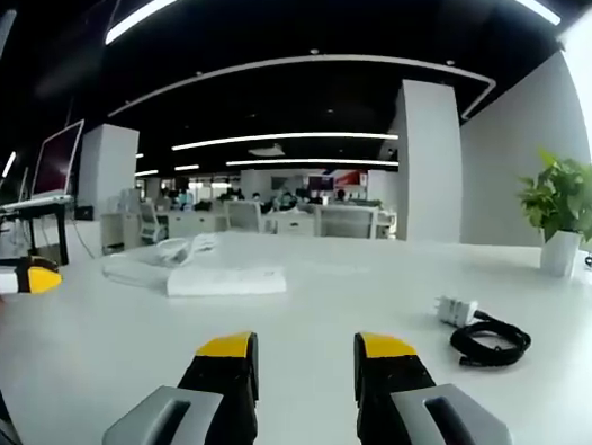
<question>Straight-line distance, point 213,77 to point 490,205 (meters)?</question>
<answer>3.929 m.</answer>
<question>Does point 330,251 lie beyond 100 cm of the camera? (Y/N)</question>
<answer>N.</answer>
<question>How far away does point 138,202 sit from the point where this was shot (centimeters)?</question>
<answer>323.4 cm.</answer>
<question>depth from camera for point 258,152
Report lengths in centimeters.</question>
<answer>440.1 cm.</answer>
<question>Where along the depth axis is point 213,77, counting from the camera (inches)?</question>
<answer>110.5 in.</answer>
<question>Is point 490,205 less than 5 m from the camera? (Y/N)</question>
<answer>Y.</answer>
